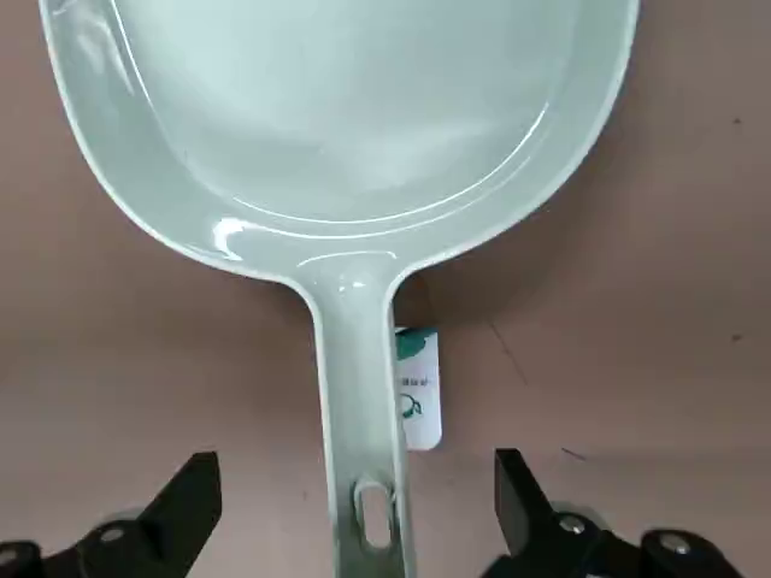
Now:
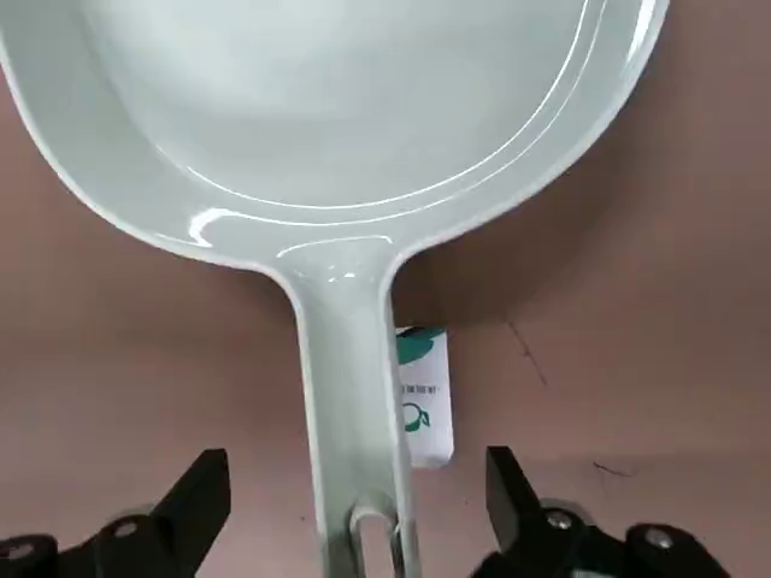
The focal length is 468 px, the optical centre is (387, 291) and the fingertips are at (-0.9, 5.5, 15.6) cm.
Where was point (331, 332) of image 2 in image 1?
[342, 337]
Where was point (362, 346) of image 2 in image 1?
[367, 347]
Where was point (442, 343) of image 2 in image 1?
[433, 342]
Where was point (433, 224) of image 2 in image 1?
[432, 243]
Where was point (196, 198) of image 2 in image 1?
[223, 212]
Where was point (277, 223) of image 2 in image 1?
[294, 236]
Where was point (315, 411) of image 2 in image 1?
[328, 410]
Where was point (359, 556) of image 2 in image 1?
[361, 524]
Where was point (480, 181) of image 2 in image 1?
[471, 201]
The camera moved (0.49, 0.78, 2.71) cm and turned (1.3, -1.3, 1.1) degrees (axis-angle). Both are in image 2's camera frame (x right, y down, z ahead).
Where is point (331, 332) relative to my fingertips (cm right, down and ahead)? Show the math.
In image 1: (342, 337)
Lens distortion: small
Without the rotation = (342, 337) rotated by (-1.3, 1.3, -1.1) degrees = (354, 348)
Disparity in x = 354 − 331 = 23 px
Pixels from centre = 354 − 387 = -33 px
Depth = (focal length × move right − pixels from centre × move ahead) ÷ disparity = (468 × 0.49 − (-33) × 2.71) ÷ 23 = (229.32 − (-89.43)) ÷ 23 = 318.75 ÷ 23 = 13.9 cm
Right of the camera = (x − centre x) × depth ÷ focal length = (331 − 387) × 13.9 ÷ 468 = -1.7 cm
Down from the camera = (y − centre y) × depth ÷ focal length = (332 − 291) × 13.9 ÷ 468 = 1.2 cm
From the fingertips = (right, down, depth) − fingertips = (-1.7, 1.2, 13.9) − (-0.9, 5.5, 15.6) = (-0.8, -4.3, -1.7) cm
Is that point where the fingertips would close? no
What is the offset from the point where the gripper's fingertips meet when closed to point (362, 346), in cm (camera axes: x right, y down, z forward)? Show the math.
In image 1: (367, 347)
Lens distortion: small
Without the rotation = (367, 347) rotated by (-1.3, 1.3, -1.1) degrees = (379, 358)
Disparity in x = 379 − 362 = 17 px
Pixels from centre = 379 − 387 = -8 px
Depth = (focal length × move right − pixels from centre × move ahead) ÷ disparity = (468 × 0.49 − (-8) × 2.71) ÷ 17 = (229.32 − (-21.68)) ÷ 17 = 251 ÷ 17 = 14.8 cm
Right of the camera = (x − centre x) × depth ÷ focal length = (362 − 387) × 14.8 ÷ 468 = -0.8 cm
Down from the camera = (y − centre y) × depth ÷ focal length = (346 − 291) × 14.8 ÷ 468 = 1.7 cm
From the fingertips = (right, down, depth) − fingertips = (-0.8, 1.7, 14.8) − (-0.9, 5.5, 15.6) = (0.1, -3.8, -0.8) cm
Is that point where the fingertips would close? no
